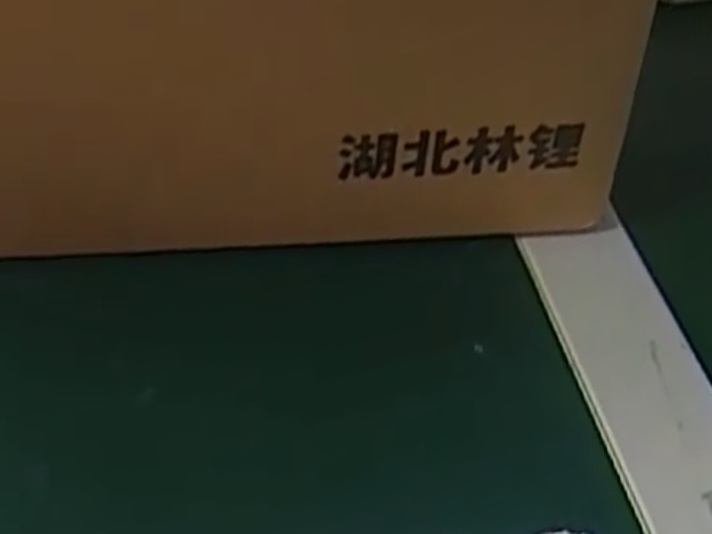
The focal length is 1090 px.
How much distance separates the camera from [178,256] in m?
0.365

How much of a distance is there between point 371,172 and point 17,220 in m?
0.114

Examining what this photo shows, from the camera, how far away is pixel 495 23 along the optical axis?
32.4 cm

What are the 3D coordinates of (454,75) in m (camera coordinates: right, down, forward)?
(0.029, -0.057, 0.332)

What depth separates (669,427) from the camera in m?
0.324

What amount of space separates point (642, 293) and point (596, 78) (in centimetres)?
7.4

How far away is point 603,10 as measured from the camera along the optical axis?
327 mm

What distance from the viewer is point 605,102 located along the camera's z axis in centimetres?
35.3

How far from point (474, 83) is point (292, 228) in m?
0.077

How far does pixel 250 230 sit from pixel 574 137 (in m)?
0.110

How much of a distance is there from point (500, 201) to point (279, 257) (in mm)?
77

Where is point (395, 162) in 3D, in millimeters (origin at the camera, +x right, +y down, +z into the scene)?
(13, -33, 352)

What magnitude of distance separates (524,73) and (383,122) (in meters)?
0.045

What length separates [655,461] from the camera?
31.3 centimetres

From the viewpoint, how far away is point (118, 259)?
1.185 ft

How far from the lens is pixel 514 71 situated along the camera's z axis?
33.6cm

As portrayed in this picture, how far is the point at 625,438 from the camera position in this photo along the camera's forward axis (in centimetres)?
32.2

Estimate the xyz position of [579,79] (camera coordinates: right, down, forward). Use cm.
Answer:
(6.9, -5.7, 34.3)
